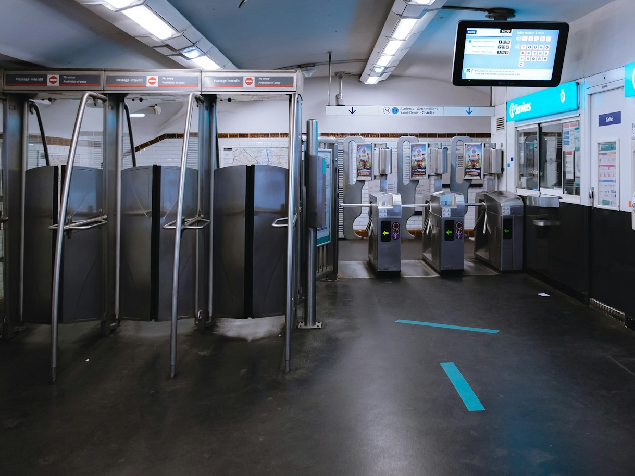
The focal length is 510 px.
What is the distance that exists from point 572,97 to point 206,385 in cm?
493

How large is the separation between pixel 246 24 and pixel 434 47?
309cm

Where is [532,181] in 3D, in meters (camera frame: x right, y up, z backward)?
(3.13, 0.82, -7.12)

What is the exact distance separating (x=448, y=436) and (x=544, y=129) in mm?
5132

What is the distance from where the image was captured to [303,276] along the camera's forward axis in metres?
5.81

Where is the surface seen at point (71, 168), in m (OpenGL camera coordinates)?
(-1.80, 0.52, -3.86)

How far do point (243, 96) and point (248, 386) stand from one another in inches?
95.1

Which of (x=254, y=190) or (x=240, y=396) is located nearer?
(x=240, y=396)

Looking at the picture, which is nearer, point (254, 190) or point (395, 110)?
point (254, 190)

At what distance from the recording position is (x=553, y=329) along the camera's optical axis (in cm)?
478

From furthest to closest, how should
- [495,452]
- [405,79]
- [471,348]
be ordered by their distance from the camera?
[405,79] → [471,348] → [495,452]

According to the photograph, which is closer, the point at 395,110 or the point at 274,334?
the point at 274,334

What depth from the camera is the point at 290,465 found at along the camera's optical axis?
2.76 metres

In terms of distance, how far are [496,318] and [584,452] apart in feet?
8.00

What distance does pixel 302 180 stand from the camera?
512 centimetres

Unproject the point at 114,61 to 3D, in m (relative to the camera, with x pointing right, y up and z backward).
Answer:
(-2.30, 2.02, -5.90)

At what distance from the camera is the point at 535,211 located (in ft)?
22.3

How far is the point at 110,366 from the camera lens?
13.6 ft

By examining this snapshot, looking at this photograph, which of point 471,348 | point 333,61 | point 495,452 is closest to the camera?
point 495,452

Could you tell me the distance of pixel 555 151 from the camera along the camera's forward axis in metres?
6.41

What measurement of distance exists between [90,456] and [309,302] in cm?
245

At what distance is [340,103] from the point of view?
10169 mm

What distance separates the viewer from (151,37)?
4.90 meters
